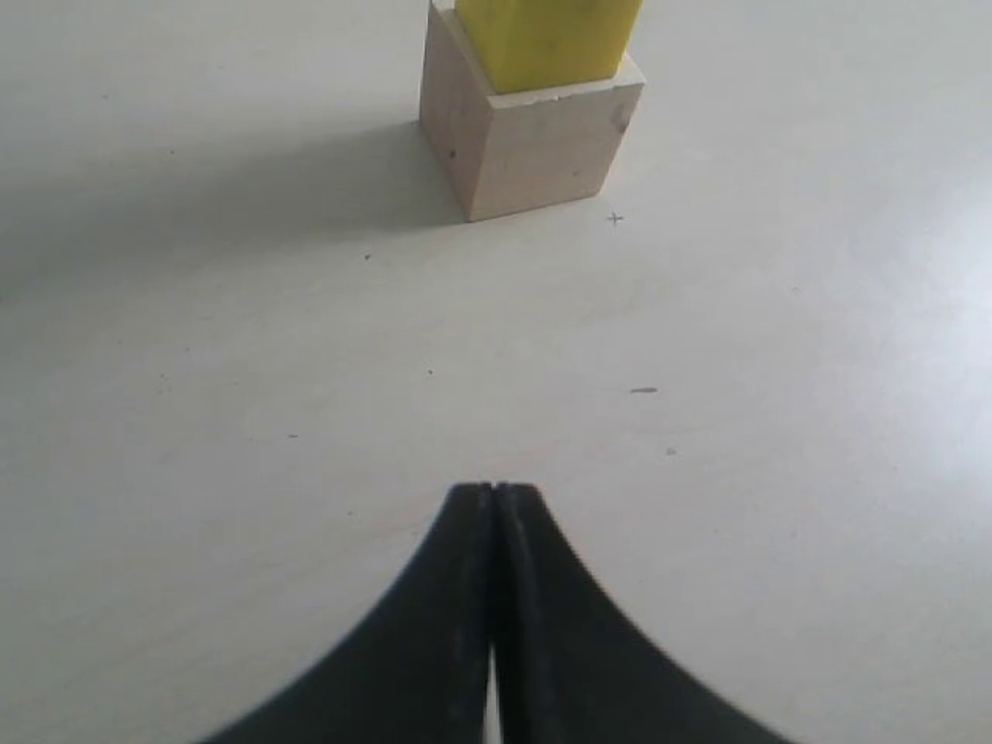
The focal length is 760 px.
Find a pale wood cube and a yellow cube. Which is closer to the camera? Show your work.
Pale wood cube: at (535, 148), depth: about 36.7 cm
Yellow cube: at (532, 45), depth: about 32.3 cm
Compare the depths: 32.3 < 36.7
Closer to the camera: yellow cube
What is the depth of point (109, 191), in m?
0.375
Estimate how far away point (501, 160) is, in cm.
36.5
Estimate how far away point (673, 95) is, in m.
0.475
